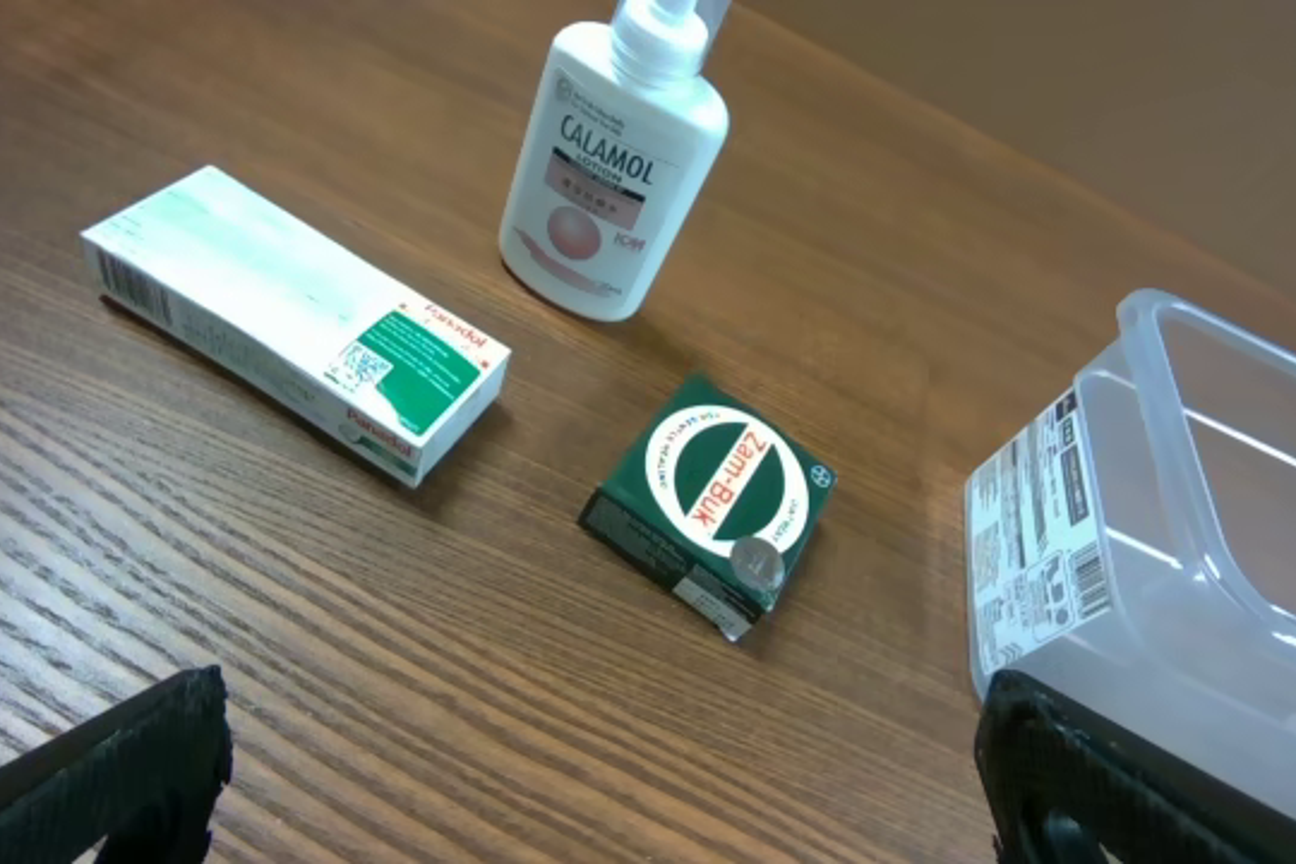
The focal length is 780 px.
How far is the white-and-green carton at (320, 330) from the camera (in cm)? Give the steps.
Actual span ≈ 12.2 cm
Edges: (127, 209), (469, 423)
Span in pixels = √((469 − 127)² + (423 − 209)²) = 403 px
Distance = focal length × actual span / span in pixels = 780 × 12.2 / 403 = 23.6 cm
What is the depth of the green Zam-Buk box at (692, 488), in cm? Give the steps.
Actual span ≈ 6.2 cm
Edges: (635, 444), (795, 566)
Span in pixels = √((795 − 635)² + (566 − 444)²) = 201 px
Distance = focal length × actual span / span in pixels = 780 × 6.2 / 201 = 24.1 cm
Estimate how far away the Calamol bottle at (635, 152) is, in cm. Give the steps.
Actual span ≈ 6.1 cm
Edges: (531, 123), (707, 172)
Span in pixels = √((707 − 531)² + (172 − 123)²) = 183 px
Distance = focal length × actual span / span in pixels = 780 × 6.1 / 183 = 26.0 cm
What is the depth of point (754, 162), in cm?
42.2
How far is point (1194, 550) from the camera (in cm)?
18.0
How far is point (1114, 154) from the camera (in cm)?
53.6
